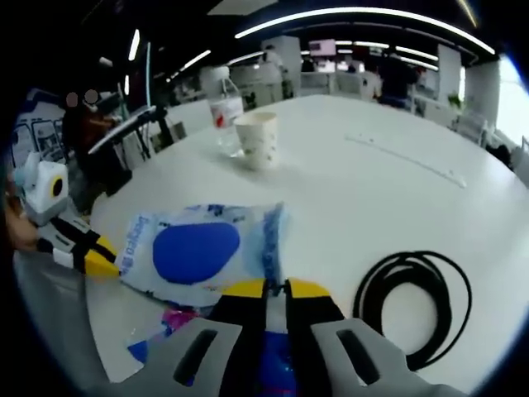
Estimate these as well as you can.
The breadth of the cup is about 5.4 cm.
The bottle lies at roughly 25.0 cm from the camera.
